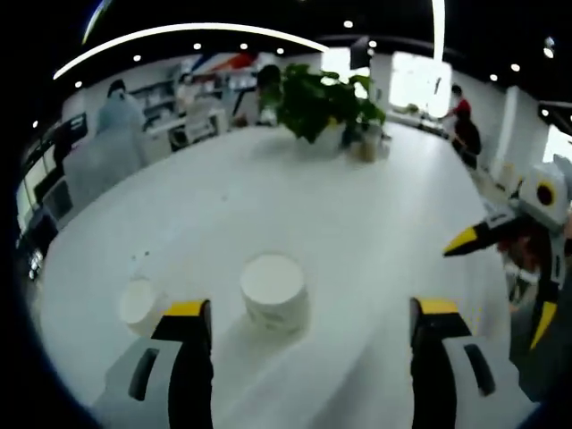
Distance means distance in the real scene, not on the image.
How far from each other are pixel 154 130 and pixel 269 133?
7.291 feet

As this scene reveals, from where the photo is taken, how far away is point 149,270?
218mm

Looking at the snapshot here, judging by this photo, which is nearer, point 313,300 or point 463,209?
point 313,300

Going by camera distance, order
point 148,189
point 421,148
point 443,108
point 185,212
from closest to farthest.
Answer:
point 185,212, point 148,189, point 421,148, point 443,108

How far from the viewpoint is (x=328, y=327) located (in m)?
0.182

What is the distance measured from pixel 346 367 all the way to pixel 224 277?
0.603 ft

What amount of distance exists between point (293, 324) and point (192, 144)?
8.504ft

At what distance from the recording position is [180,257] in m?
0.246

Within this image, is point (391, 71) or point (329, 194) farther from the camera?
point (391, 71)

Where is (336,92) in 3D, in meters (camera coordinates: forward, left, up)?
(0.418, -0.080, 0.337)

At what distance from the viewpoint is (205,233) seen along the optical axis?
292 millimetres

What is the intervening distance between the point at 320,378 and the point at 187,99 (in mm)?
4959

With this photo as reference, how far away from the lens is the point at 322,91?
402 mm

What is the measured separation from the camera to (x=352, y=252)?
269 mm

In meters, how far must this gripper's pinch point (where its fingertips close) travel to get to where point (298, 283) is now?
0.015

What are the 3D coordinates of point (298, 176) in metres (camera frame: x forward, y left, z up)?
(0.460, 0.020, 0.107)

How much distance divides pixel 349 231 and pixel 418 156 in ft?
2.064

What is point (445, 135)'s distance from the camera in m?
2.079

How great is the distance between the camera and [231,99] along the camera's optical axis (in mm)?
3168

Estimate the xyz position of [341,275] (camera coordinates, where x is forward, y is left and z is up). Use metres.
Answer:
(0.238, -0.046, -0.073)

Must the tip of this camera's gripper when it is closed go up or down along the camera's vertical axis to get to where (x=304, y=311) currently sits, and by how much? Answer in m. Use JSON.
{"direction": "down", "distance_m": 0.032}

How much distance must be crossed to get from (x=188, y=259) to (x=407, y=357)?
0.320 meters

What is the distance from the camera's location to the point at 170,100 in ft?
9.498

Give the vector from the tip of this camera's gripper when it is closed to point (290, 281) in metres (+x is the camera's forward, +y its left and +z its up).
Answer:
(0.015, 0.010, 0.003)

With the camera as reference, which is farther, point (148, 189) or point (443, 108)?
point (443, 108)

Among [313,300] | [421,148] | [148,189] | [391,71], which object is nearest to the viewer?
[313,300]

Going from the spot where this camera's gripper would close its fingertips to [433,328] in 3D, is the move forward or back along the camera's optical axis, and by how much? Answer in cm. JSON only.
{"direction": "back", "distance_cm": 6.5}
